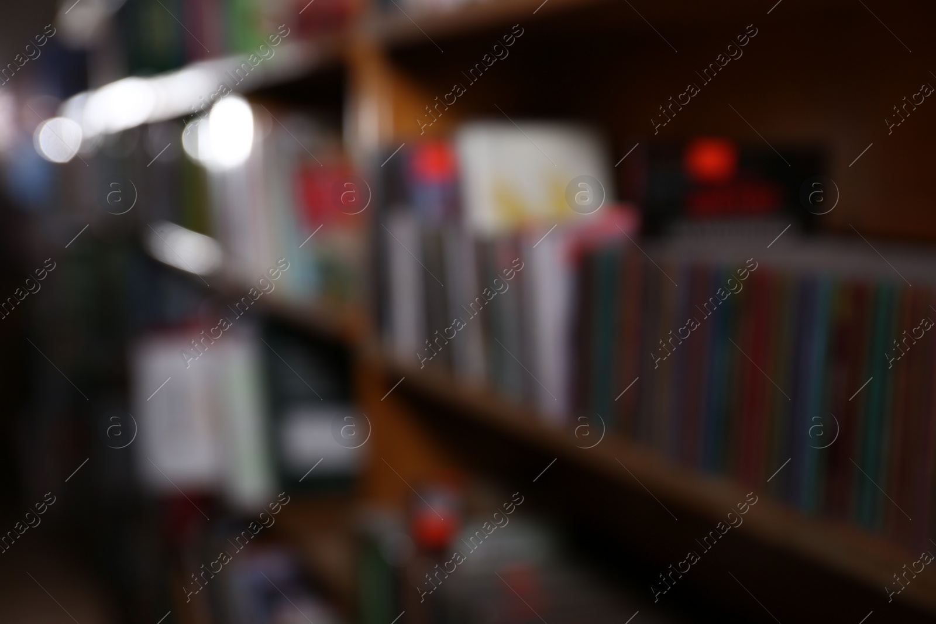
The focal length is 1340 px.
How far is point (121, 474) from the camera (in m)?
2.762
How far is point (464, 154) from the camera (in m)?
1.470
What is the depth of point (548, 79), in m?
1.662
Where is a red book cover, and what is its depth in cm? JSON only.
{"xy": [756, 378], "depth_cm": 116.4}
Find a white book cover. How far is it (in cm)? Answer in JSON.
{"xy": [175, 416], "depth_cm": 220.6}
